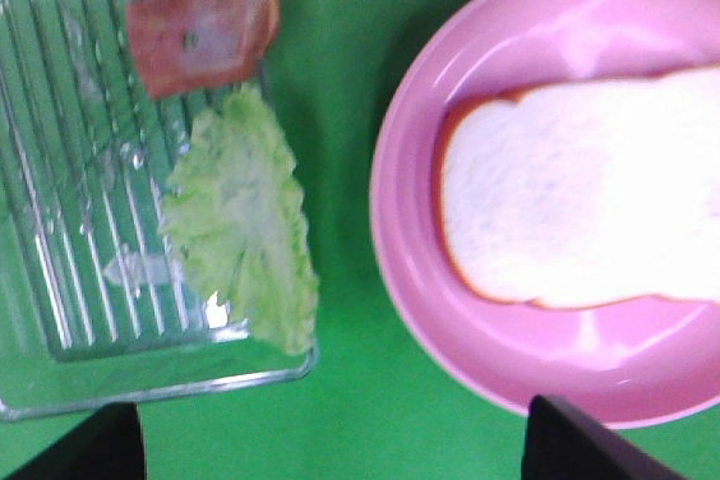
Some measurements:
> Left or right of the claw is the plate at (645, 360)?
right
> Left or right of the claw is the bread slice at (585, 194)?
right
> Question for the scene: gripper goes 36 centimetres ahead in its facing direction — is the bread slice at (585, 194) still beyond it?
no
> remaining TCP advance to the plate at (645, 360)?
~16.5 centimetres
